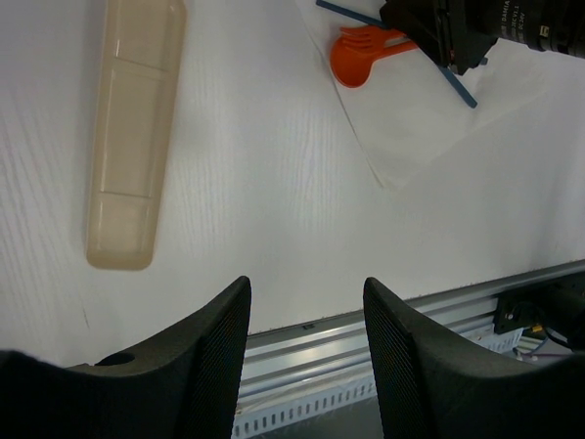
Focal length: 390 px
The axial distance from the jaws to the thin dark blue stick at (364, 19) is 257 millimeters.
The TCP must translate sideways to align with the thin dark blue stick at (364, 19), by 47 millimeters to the right.
